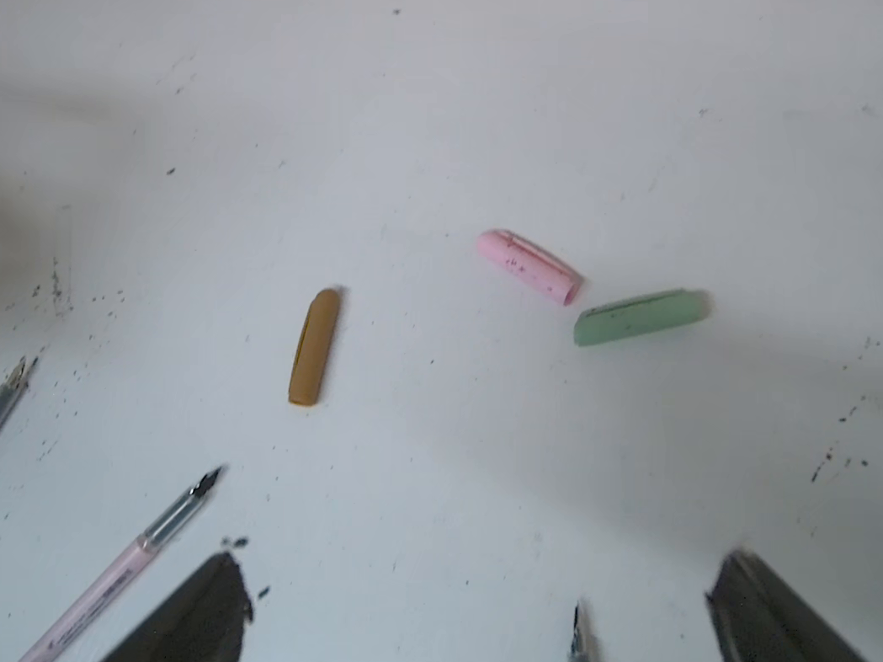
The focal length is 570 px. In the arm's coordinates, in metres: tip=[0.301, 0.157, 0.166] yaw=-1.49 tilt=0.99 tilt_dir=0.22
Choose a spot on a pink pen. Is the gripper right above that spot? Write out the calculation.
Pink pen: pixel (136, 556)
Spot straight below the gripper: (554, 595)
Gap right in the picture ≈ -0.196 m
Gap up in the picture ≈ 0.017 m
Picture right, in the arm's axes = (cos(yaw), sin(yaw)) = (cos(-1.49), sin(-1.49)) = (0.081, -0.997)
Picture up, in the arm's axes = (-sin(yaw), cos(yaw)) = (0.997, 0.081)
Move = gap right * picture right + gap up * picture up = -0.196 * (0.081, -0.997) + 0.017 * (0.997, 0.081) = (0.001, 0.197) m
Target = tip + move = (0.301, 0.157) + (0.001, 0.197) = (0.302, 0.354) m
Distance to move = sqrt(0.001^2 + 0.197^2) = 0.197 m
Lined up (within 0.02 m)? 0.197 >= 0.02, so no
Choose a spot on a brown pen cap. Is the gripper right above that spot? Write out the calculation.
Brown pen cap: pixel (327, 303)
Spot straight below the gripper: (554, 595)
Gap right in the picture ≈ -0.112 m
Gap up in the picture ≈ 0.130 m
Picture right, in the arm's axes = (cos(yaw), sin(yaw)) = (cos(-1.49), sin(-1.49)) = (0.081, -0.997)
Picture up, in the arm's axes = (-sin(yaw), cos(yaw)) = (0.997, 0.081)
Move = gap right * picture right + gap up * picture up = -0.112 * (0.081, -0.997) + 0.130 * (0.997, 0.081) = (0.121, 0.122) m
Target = tip + move = (0.301, 0.157) + (0.121, 0.122) = (0.422, 0.279) m
Distance to move = sqrt(0.121^2 + 0.122^2) = 0.172 m
Lined up (within 0.02 m)? 0.172 >= 0.02, so no
